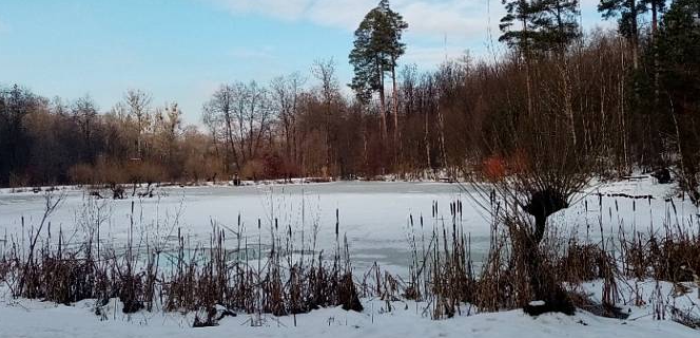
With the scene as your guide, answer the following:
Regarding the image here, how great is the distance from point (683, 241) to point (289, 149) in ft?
135

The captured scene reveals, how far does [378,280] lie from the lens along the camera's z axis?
18.5 feet

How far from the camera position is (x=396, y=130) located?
35.8m

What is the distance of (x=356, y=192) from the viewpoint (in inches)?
871

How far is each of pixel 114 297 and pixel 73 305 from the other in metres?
0.40

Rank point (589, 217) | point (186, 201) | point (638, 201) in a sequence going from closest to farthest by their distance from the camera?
point (589, 217) → point (638, 201) → point (186, 201)

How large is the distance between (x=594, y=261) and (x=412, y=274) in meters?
2.13

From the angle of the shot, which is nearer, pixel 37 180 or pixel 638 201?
pixel 638 201

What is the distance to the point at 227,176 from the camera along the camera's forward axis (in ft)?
130

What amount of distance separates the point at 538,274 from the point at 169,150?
4778 cm

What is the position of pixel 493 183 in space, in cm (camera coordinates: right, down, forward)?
(119, 12, 447)

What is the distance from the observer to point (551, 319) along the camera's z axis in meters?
4.06

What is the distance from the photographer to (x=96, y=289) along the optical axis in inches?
224

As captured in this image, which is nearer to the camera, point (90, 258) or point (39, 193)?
point (90, 258)

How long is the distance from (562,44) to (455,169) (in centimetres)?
200

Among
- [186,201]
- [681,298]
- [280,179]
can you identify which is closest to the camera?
[681,298]

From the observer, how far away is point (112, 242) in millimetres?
8833

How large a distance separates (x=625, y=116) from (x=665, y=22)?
4404 mm

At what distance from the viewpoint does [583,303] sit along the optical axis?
185 inches

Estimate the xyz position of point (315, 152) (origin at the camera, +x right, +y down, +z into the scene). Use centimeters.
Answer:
(-257, -122, 3974)

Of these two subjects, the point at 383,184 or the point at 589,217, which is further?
the point at 383,184

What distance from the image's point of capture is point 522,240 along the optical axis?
4.42 meters

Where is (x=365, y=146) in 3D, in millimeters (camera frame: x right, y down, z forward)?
(1052, -1590, 37494)
